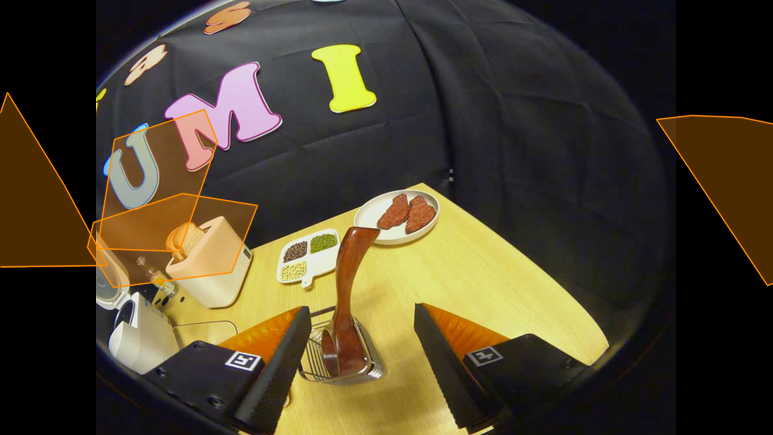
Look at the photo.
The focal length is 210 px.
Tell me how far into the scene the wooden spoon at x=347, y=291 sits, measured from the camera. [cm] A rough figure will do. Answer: Looks like 17 cm.
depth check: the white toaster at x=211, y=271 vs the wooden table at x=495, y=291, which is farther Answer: The white toaster is more distant.
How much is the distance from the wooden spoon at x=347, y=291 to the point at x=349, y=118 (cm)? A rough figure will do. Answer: Roughly 61 cm.
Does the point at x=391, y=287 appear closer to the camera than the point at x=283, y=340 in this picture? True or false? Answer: False
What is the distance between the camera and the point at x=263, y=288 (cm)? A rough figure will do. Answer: Its depth is about 38 cm.
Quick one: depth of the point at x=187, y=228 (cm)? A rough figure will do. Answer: The point at x=187, y=228 sits about 30 cm away.
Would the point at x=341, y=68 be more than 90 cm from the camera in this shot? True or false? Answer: False
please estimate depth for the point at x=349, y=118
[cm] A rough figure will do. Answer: It's 59 cm away.
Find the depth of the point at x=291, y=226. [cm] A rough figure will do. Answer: Roughly 67 cm.
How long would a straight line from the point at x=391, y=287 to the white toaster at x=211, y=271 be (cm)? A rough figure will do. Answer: Roughly 37 cm.
